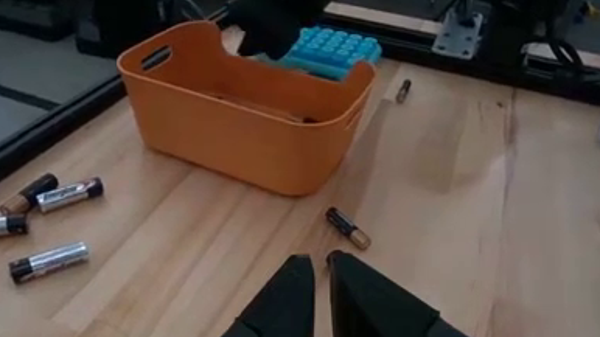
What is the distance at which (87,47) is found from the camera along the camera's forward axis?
2.508 meters

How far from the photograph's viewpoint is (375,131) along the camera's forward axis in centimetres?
51.8

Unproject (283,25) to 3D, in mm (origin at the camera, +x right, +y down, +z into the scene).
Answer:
(-15, -125, 448)

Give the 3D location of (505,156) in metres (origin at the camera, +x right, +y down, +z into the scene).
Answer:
(0.200, -0.012, 0.505)

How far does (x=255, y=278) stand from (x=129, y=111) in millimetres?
257

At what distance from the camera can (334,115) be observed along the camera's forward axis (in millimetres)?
481

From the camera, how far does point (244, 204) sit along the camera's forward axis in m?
0.405

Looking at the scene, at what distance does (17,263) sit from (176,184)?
140 millimetres

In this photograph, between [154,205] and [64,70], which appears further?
[64,70]

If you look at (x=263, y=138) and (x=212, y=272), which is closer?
(x=212, y=272)

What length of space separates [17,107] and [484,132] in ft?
6.802

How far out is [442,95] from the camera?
599 millimetres

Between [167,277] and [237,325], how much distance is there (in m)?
0.280

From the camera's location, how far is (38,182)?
1.249 feet

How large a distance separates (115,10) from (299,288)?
255.2 cm

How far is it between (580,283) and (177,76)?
396 mm

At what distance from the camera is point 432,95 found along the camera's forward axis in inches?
23.50

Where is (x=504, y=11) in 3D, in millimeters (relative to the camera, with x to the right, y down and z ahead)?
(241, -186, 618)

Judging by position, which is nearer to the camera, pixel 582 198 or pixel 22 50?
pixel 582 198

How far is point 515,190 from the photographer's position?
1.507 feet

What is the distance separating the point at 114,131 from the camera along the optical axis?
473 millimetres

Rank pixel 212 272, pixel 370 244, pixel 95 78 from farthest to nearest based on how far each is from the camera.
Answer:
pixel 95 78
pixel 370 244
pixel 212 272

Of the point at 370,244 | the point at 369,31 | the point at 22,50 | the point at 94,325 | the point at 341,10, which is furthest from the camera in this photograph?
the point at 22,50
